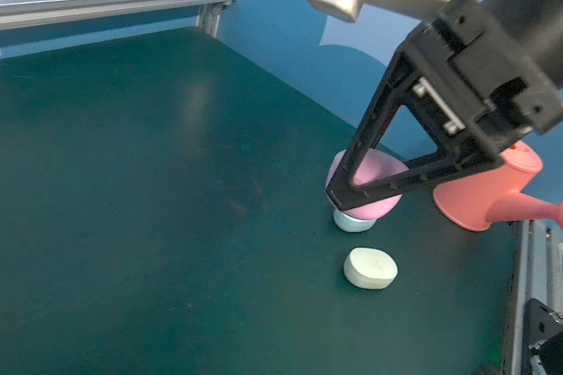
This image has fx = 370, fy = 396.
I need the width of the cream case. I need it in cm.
4.4 cm
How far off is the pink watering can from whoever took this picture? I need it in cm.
50.5 cm
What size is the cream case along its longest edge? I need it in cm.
6.2 cm
